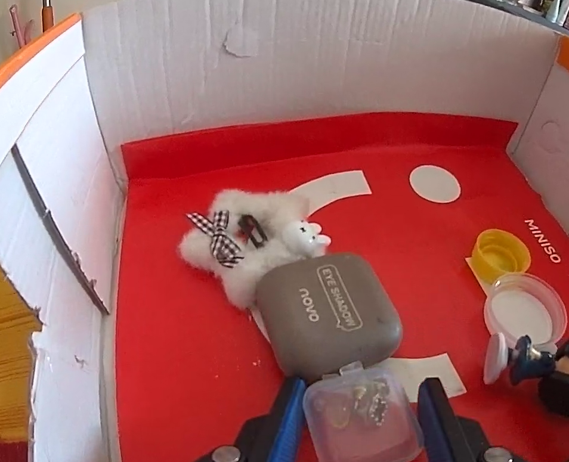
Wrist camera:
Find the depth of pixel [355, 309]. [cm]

I'd say 12.7 cm.

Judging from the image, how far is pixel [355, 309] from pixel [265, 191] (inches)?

Approximately 3.8 in.

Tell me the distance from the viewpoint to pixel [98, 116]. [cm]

I'd say 17.0 cm.

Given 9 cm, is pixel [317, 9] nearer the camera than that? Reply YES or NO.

NO

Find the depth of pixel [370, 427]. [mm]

Around 95 mm.

